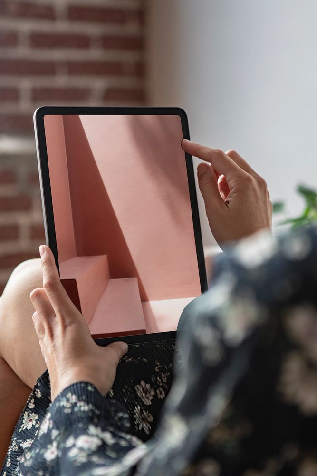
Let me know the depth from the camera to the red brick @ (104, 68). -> Roughly 5.6 feet.
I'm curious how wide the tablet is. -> Roughly 0.5 feet.
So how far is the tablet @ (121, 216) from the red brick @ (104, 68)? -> Roughly 3.3 feet.
